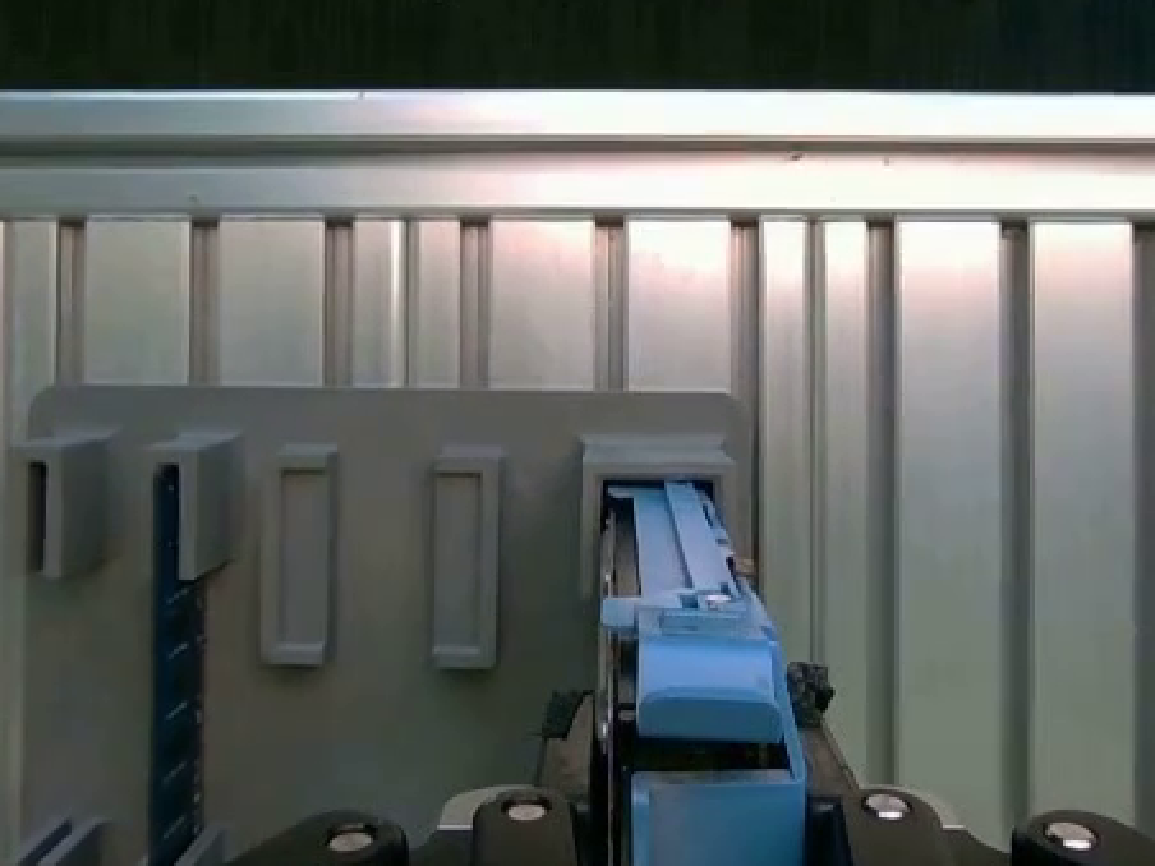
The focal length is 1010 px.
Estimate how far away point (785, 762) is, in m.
0.12
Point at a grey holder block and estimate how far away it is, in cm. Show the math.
Position in the image: (466, 473)
Opposite edges: (467, 448), (467, 668)
Size in the image = 668 - 448 = 220 px
Actual size ~ 6.0 cm
Depth = focal length * actual size / size in the image = 1010 * 6.0 / 220 = 27.5 cm
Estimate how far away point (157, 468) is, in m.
0.26
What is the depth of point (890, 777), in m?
0.29
